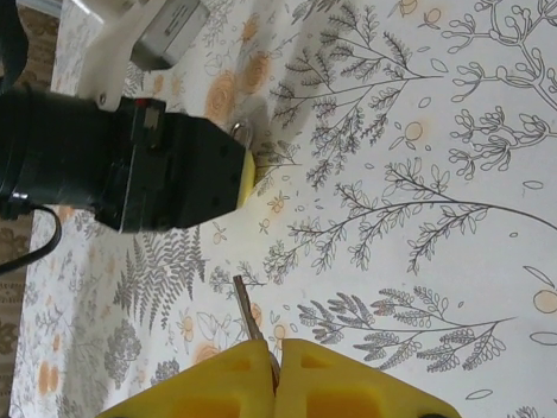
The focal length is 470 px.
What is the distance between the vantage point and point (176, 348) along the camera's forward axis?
1.122 ft

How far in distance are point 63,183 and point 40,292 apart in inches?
18.91

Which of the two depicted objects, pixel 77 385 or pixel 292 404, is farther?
pixel 77 385

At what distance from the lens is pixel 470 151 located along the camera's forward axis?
19.2cm

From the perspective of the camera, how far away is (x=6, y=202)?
0.685 feet

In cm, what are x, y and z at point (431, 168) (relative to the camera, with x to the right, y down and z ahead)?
(6.7, -1.8, 20.4)

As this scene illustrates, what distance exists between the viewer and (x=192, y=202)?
0.798 ft

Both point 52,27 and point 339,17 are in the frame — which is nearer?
point 339,17

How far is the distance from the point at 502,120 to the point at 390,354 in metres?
0.110

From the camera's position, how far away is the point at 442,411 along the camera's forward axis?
66 mm

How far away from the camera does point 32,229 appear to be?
700 mm

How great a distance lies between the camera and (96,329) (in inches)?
18.04

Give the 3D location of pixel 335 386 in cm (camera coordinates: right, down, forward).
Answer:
(0.9, 2.7, 7.3)

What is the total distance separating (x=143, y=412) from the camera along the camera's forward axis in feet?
0.218

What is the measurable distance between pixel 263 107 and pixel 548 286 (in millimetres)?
196

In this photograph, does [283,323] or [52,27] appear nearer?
[283,323]

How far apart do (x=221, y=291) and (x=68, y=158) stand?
13.9 cm
